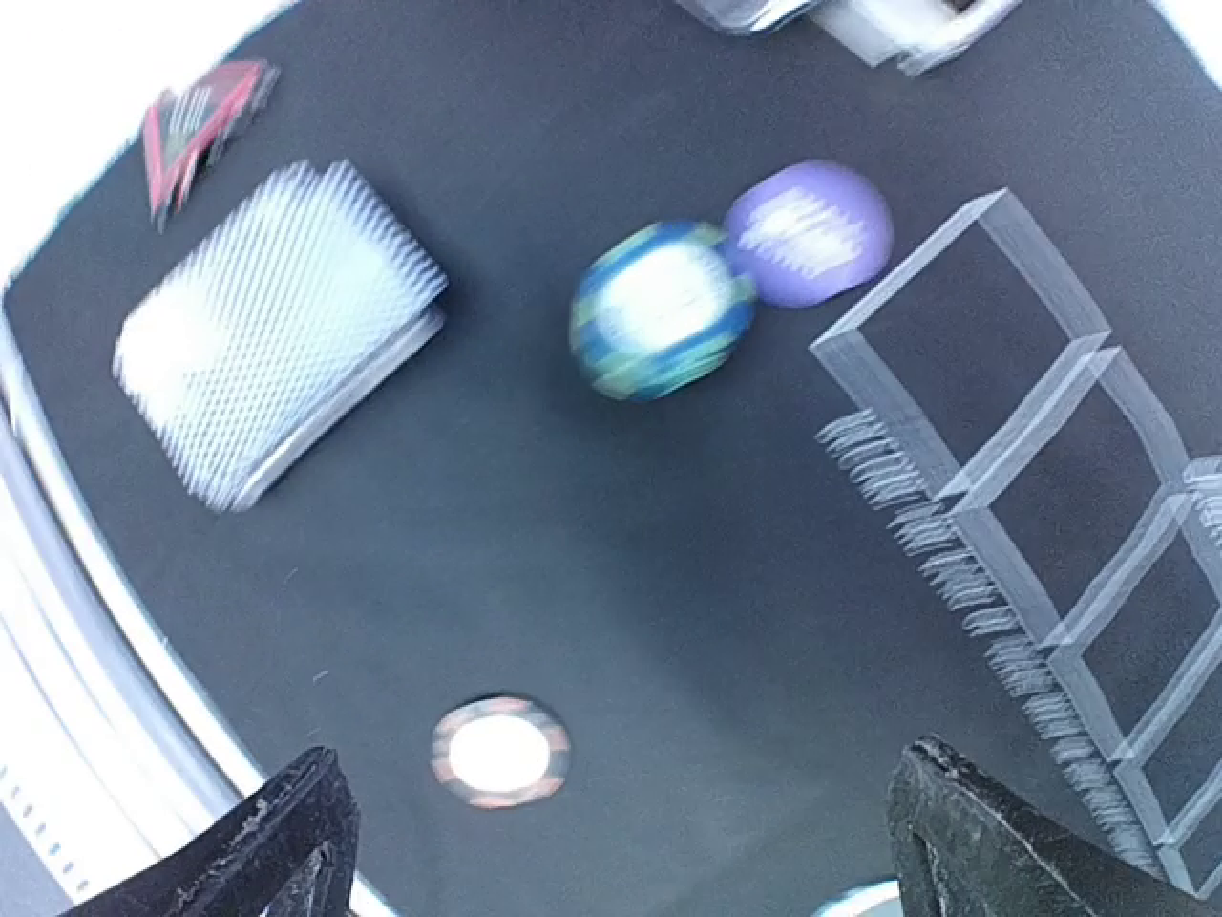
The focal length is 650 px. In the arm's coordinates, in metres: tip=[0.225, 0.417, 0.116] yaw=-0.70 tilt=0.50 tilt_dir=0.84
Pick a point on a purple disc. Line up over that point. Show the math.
Purple disc: at (808, 230)
Where the gripper would land: (617, 646)
Error right in the image ≈ 0.067 m
Error up in the image ≈ 0.132 m
Image right, in the arm's axes = (cos(yaw), sin(yaw)) = (cos(-0.70), sin(-0.70)) = (0.765, -0.644)
Image up, in the arm's axes = (-sin(yaw), cos(yaw)) = (0.644, 0.765)
Move = error right × image right + error up × image up = 0.067 × (0.765, -0.644) + 0.132 × (0.644, 0.765) = (0.136, 0.058) m
New position = tip + move = (0.225, 0.417) + (0.136, 0.058) = (0.361, 0.475) m
Distance to move = √(0.136² + 0.058²) = 0.148 m
Lined up to begin with (within 0.02 m)? 0.148 ≥ 0.02, so no
